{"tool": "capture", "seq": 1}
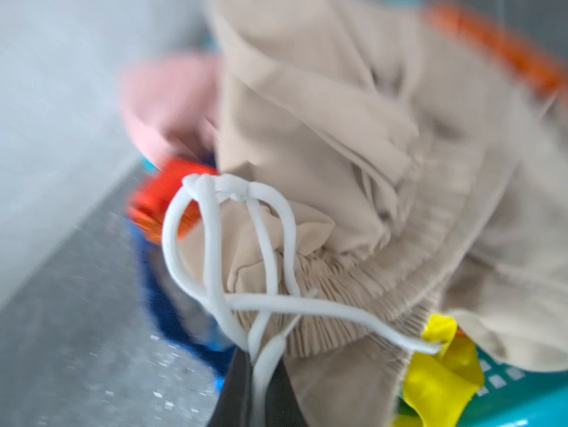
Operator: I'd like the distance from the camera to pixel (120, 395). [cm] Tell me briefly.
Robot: About 36.5 cm from the camera.
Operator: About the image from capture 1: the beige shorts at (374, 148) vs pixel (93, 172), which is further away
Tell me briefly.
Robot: It's pixel (93, 172).
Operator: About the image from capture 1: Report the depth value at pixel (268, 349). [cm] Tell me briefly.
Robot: I'd estimate 8.2 cm.
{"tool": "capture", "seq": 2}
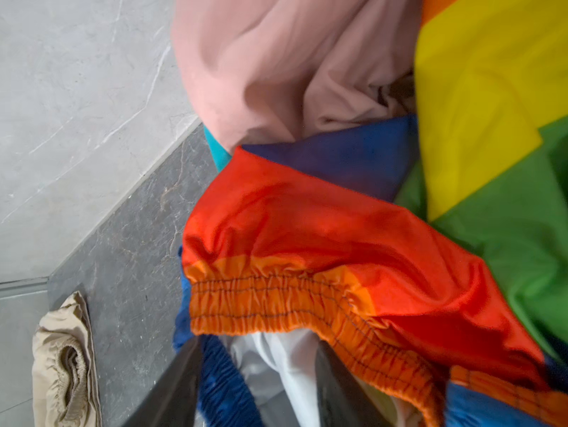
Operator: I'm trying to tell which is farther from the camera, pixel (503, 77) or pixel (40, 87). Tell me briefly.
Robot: The more distant is pixel (40, 87).
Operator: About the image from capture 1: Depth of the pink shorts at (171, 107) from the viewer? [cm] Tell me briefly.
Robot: 20.8 cm.
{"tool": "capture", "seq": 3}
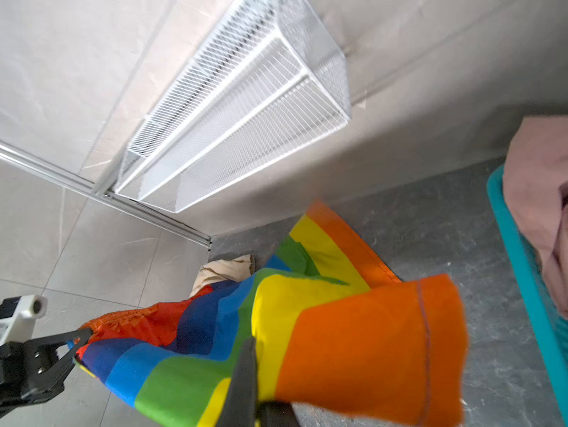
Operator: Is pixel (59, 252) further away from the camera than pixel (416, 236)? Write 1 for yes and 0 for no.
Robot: 1
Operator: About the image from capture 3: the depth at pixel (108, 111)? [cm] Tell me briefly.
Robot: Looks like 42.6 cm.
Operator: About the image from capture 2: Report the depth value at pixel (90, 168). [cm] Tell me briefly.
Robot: About 34.5 cm from the camera.
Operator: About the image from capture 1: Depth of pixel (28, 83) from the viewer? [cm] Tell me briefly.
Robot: I'd estimate 25.0 cm.
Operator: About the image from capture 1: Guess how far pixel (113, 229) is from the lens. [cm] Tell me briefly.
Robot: Approximately 40.7 cm.
